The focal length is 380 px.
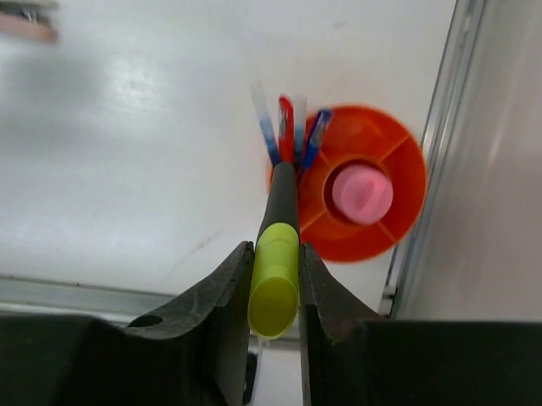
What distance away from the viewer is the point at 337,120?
392mm

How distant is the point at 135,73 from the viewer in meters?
0.40

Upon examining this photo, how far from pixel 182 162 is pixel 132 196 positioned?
2.63 inches

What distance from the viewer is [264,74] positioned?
410 millimetres

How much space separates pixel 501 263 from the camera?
360 millimetres

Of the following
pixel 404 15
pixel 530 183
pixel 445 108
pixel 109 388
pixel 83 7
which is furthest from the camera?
pixel 445 108

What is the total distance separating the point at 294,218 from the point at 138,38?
0.32 m

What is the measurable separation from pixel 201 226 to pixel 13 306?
0.23 metres

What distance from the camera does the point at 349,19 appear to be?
1.326 feet

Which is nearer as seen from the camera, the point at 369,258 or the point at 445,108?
the point at 369,258

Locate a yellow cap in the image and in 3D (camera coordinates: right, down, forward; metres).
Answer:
[274, 279], at (0.001, 0.020, 0.103)

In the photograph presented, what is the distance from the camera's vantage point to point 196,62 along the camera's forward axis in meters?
0.40

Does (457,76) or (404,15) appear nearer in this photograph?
(404,15)

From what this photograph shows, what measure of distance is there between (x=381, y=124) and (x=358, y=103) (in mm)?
70

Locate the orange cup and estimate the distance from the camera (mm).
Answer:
(380, 135), 389 mm

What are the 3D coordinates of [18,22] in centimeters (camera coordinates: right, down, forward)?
(-23.4, -16.7, 36.2)

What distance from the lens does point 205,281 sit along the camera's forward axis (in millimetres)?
102

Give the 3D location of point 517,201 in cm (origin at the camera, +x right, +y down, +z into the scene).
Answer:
(23.6, -0.1, 35.4)

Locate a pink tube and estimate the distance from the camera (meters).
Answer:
(362, 191), 0.286 meters

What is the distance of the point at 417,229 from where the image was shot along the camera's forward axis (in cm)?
47.9
